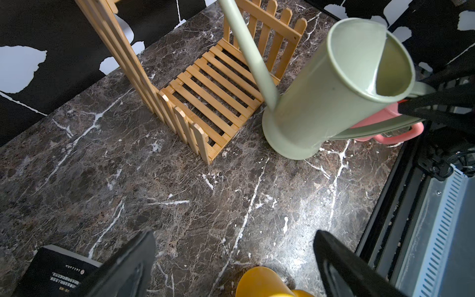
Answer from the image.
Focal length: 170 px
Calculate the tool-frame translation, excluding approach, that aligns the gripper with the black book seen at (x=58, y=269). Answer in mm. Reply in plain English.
To line the gripper up with the black book seen at (x=58, y=269) in its own frame, it should move 302 millimetres left and 224 millimetres down.

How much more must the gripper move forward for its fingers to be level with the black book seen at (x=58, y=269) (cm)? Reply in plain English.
Counting only the direction the gripper points, the black book seen at (x=58, y=269) is ahead of the jaw tips by 10.2 centimetres.

